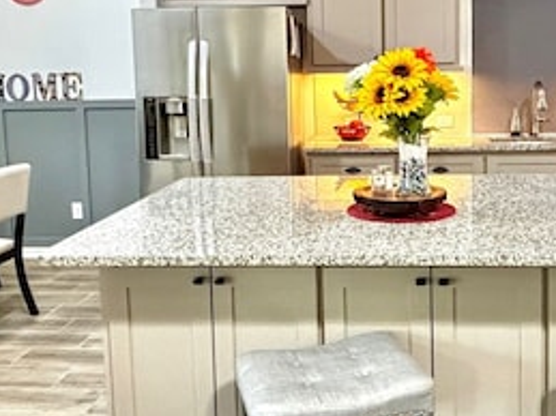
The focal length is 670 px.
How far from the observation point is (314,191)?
8.96 ft

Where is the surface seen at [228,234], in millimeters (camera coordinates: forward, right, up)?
(2087, -140, -72)

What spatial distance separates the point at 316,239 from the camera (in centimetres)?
199

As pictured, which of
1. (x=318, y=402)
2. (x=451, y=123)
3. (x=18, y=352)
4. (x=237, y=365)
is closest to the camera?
(x=318, y=402)

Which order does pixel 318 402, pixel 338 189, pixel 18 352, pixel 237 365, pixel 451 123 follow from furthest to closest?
pixel 451 123 > pixel 18 352 > pixel 338 189 > pixel 237 365 > pixel 318 402

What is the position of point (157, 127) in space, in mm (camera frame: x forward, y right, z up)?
(4146, -709, 502)

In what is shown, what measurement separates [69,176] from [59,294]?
110 cm

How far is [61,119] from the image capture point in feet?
16.8

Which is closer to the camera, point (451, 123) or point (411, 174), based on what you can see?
point (411, 174)

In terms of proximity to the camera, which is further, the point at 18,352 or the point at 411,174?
the point at 18,352

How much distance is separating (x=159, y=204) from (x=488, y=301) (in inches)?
48.8

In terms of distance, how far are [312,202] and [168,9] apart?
6.87 ft

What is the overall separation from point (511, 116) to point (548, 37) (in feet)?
1.94

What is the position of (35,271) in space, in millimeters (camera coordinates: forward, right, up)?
(5040, -1673, -414)

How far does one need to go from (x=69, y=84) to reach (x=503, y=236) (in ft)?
13.0

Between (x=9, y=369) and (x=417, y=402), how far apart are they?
231 cm

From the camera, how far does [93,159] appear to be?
16.8 ft

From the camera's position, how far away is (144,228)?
2.21 meters

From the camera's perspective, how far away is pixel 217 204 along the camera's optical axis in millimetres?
2546

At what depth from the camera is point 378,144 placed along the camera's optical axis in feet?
13.5

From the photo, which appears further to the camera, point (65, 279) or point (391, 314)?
point (65, 279)

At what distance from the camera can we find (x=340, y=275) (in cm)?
209

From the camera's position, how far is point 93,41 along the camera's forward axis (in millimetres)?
5009
